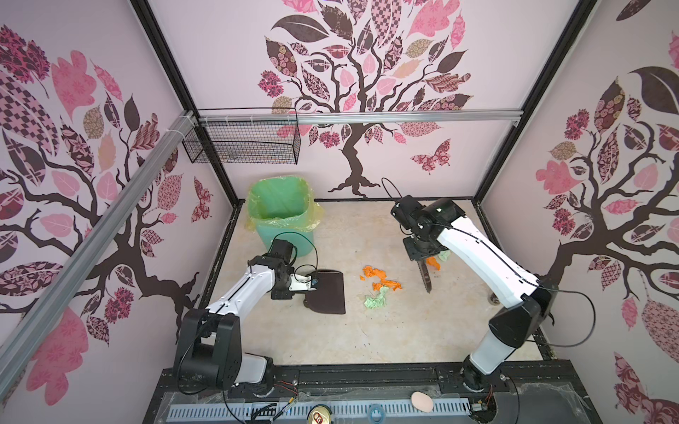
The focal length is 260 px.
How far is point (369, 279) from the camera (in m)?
0.972
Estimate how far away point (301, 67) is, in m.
0.823
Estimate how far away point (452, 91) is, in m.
0.893
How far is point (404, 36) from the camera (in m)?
0.764
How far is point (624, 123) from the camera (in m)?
0.623
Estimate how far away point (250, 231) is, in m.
0.883
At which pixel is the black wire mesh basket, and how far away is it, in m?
(223, 135), 0.952 m
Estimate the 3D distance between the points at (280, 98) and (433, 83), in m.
0.528
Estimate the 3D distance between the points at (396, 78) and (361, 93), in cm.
12.6
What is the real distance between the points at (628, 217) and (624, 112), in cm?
25.6
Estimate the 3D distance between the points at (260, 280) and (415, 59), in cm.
80.2
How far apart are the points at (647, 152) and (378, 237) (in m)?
0.787
